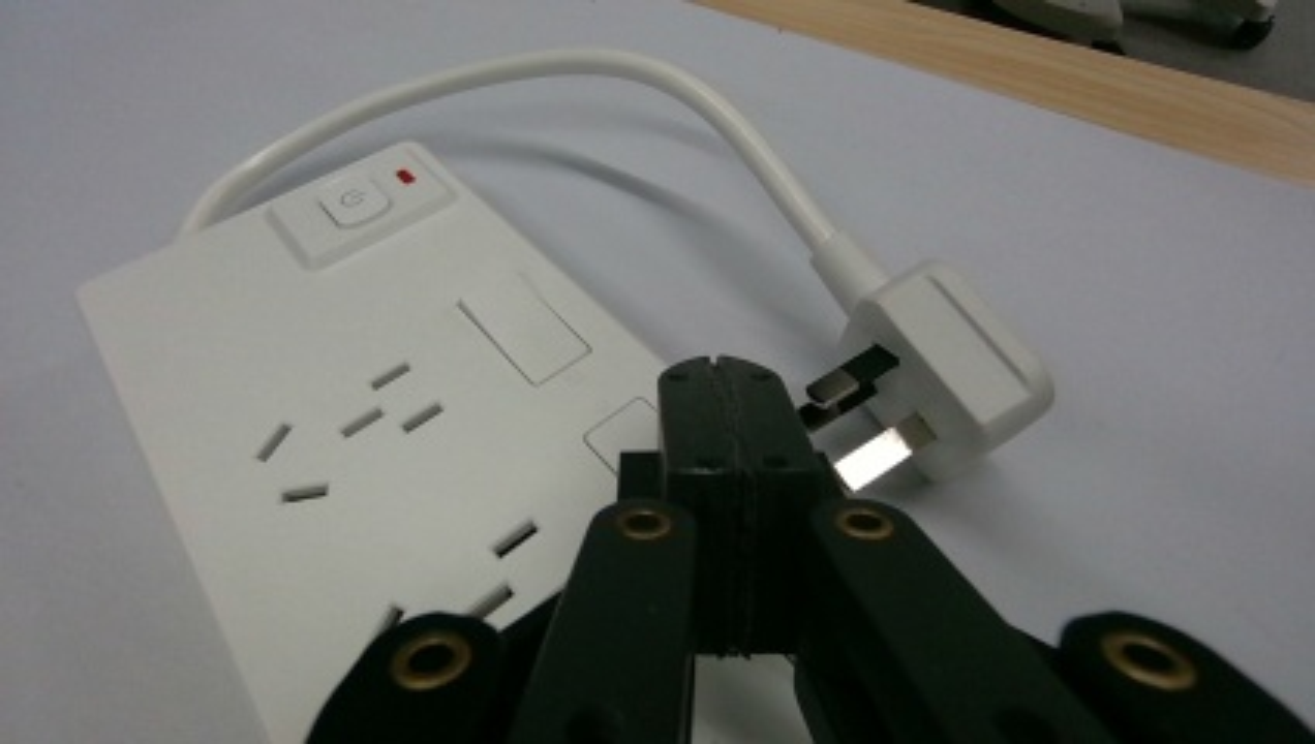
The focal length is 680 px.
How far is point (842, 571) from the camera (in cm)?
6.3
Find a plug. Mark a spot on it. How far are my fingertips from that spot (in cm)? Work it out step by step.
Where the fingertips would meet: pixel (709, 411), depth ≈ 11.2 cm
Plug: pixel (950, 382), depth ≈ 11.5 cm
Forward = object depth - fingertip depth = 11.5 - 11.2 = 0.3 cm
Right of the fingertips ≈ 4.1 cm
Down from the fingertips ≈ -0.5 cm
Straight-line distance = √(forward² + right² + down²) = √(0.3² + 4.1² + (-0.5)²) = 4.1 cm
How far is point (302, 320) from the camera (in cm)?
13.8
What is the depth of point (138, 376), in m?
0.132
